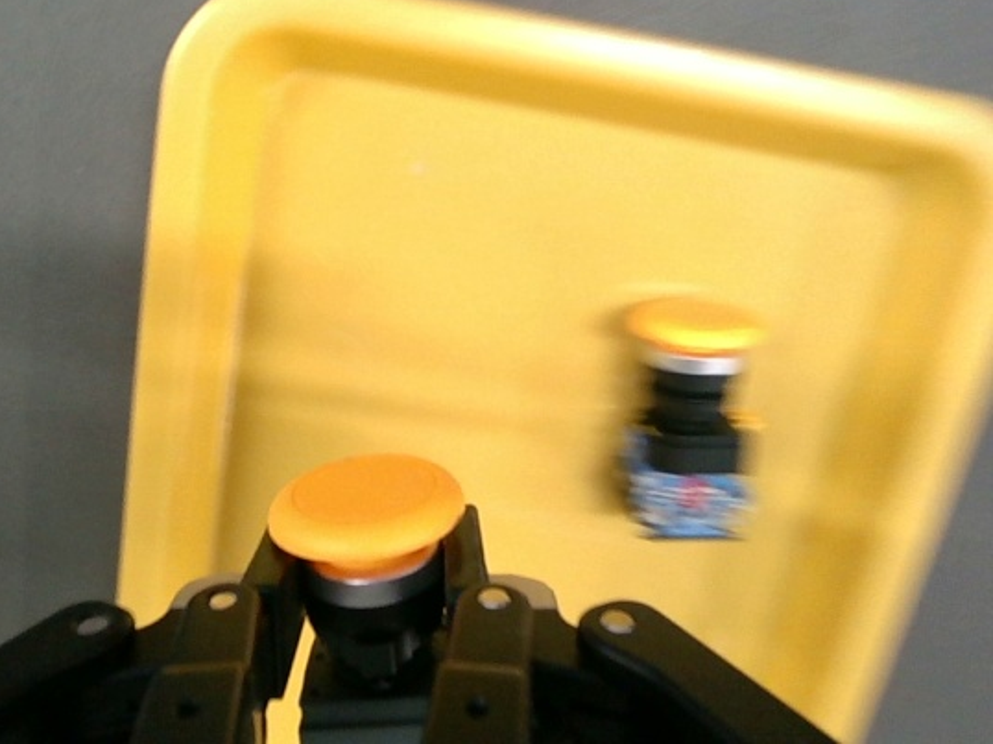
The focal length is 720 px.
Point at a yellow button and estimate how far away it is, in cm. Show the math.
Location: (368, 514)
Endpoints: (268, 516), (460, 516)
Size in the image = 460 - 268 = 192 px
Actual size: about 3.7 cm
Distance from the camera = focal length * actual size / size in the image = 720 * 3.7 / 192 = 13.9 cm
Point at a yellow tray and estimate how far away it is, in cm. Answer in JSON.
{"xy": [421, 198], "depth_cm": 24.5}
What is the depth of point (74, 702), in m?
0.10
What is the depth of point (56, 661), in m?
0.10
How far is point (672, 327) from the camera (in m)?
0.23
